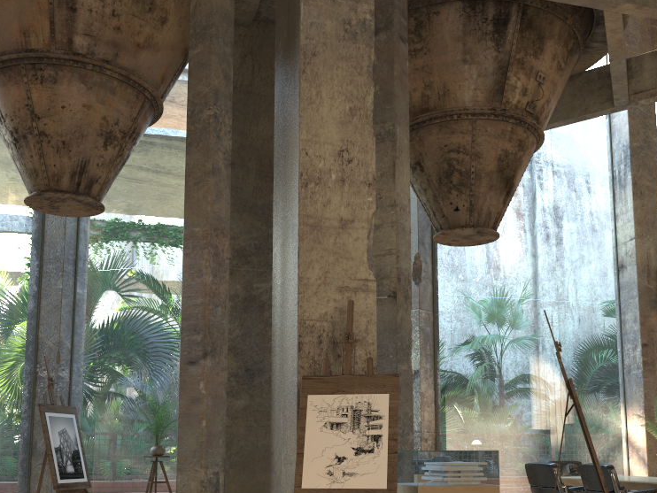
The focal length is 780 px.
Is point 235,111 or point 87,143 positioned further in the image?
point 235,111

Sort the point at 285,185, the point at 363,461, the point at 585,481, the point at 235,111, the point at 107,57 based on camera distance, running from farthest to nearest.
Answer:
the point at 235,111 > the point at 107,57 > the point at 585,481 > the point at 285,185 > the point at 363,461

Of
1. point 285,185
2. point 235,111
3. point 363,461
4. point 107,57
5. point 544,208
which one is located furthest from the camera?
point 544,208

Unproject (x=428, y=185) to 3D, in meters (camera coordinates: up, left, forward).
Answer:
(0.73, -1.23, 9.59)

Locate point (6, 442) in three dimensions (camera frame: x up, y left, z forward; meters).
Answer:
(-9.02, 14.86, 35.54)

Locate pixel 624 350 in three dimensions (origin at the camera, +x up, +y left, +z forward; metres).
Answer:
(-1.76, -5.01, 12.92)

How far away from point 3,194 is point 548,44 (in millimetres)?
43813

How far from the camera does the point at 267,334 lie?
31.1 feet

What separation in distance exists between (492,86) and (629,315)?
18.9ft

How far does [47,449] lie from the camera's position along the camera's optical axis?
26.9 ft

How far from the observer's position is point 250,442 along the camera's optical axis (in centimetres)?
927

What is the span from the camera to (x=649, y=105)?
13.7m

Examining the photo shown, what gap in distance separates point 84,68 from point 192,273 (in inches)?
98.4

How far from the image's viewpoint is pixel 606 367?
52.7 meters

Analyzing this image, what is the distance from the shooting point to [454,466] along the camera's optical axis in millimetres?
29375

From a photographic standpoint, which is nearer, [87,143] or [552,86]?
[87,143]

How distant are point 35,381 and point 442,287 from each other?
4275cm

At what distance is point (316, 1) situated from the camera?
655cm

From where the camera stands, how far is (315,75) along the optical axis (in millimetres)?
6380

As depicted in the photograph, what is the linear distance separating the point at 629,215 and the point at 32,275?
98.3 feet

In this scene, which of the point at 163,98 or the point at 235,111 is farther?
the point at 235,111

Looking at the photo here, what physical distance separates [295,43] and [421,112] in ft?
10.2

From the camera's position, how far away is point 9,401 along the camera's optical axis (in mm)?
38812
